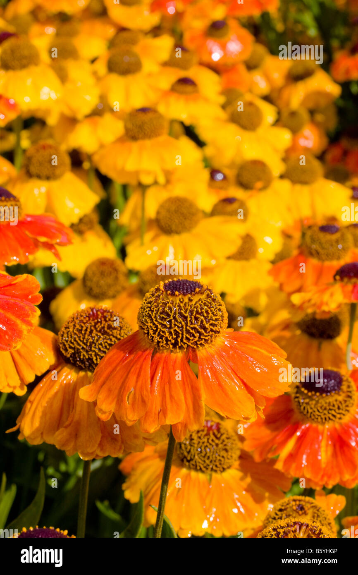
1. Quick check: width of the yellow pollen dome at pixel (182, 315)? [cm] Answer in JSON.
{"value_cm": 2.3}
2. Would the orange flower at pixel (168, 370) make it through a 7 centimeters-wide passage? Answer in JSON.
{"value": true}
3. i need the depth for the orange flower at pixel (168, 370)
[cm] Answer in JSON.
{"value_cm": 26.5}
